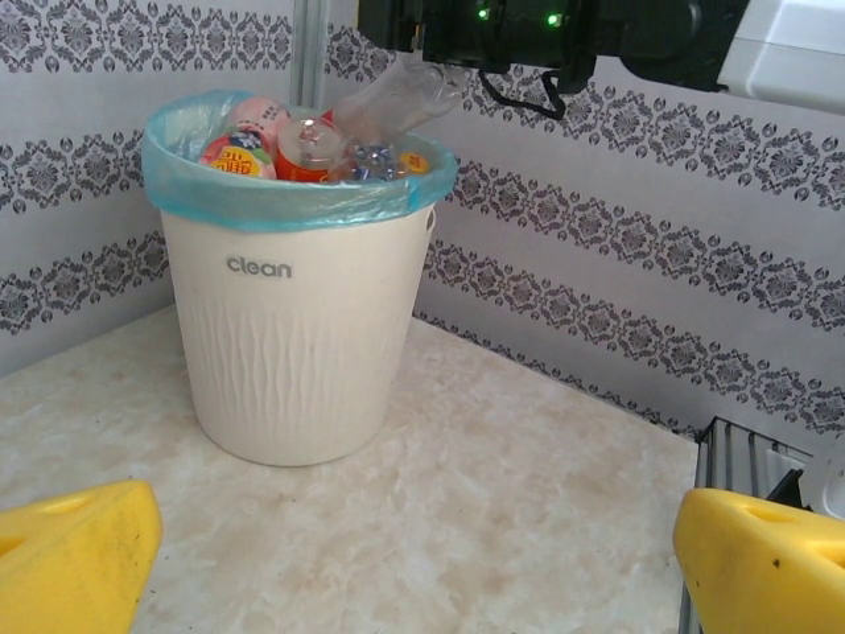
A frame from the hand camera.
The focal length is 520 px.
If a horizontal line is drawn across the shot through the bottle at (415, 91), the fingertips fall below it.
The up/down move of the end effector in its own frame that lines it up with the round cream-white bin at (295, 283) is 8.0 cm down.
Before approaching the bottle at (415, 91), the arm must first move 0.3 cm left and 5.5 cm up.
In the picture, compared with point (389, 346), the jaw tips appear lower.
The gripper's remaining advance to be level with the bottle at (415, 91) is 39.3 cm.
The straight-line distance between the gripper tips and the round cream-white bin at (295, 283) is 33.3 cm.
